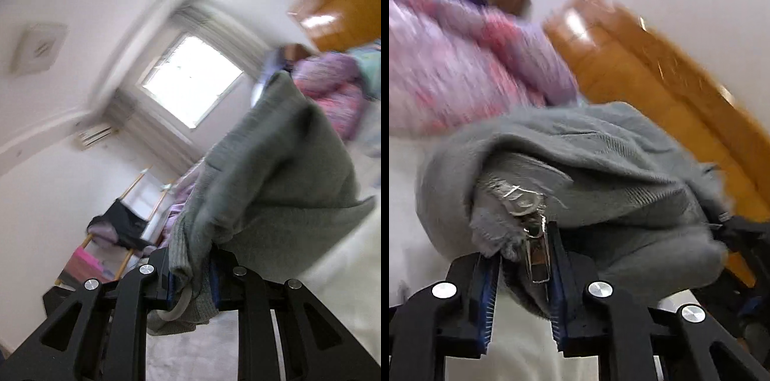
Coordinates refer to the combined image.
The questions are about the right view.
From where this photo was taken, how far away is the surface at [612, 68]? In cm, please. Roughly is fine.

141

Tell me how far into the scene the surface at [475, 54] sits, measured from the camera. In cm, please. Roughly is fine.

76

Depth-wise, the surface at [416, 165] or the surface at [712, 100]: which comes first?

surface at [416, 165]

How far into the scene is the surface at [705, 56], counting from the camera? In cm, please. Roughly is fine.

126

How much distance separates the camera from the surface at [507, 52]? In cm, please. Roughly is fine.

82

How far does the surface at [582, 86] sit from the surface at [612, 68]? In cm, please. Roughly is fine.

18

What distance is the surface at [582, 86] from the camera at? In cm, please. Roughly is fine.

147

